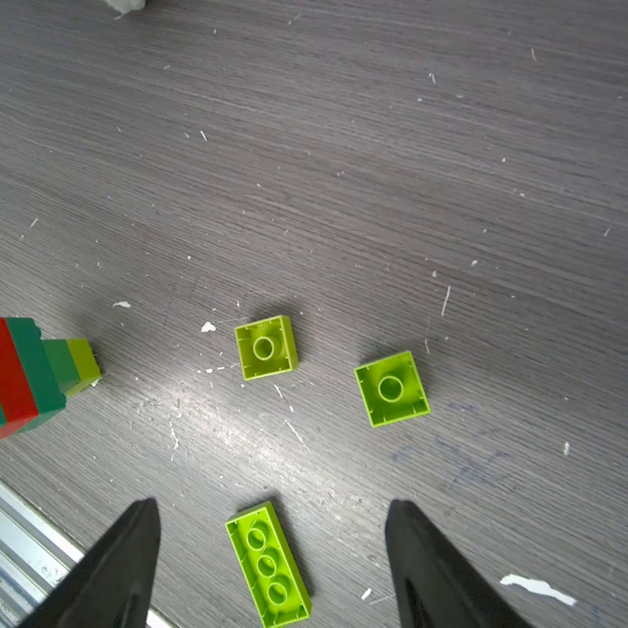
**If the oblong lime green plastic brick at (268, 563) and the square lime brick at (390, 384) were accidentally swapped, on which side of the square lime brick at (390, 384) would the oblong lime green plastic brick at (268, 563) then be, right or left?**
right

**Which of the square lime brick at (390, 384) or the oblong lime green plastic brick at (268, 563) has the larger y coordinate if y increases downward in the image?**
the oblong lime green plastic brick

**A speaker who always confuses left and right asks for 'the left one' of the oblong lime green plastic brick at (268, 563) and the square lime brick at (390, 384) in this picture. Which do they actually want, the oblong lime green plastic brick at (268, 563) or the square lime brick at (390, 384)?**
the square lime brick

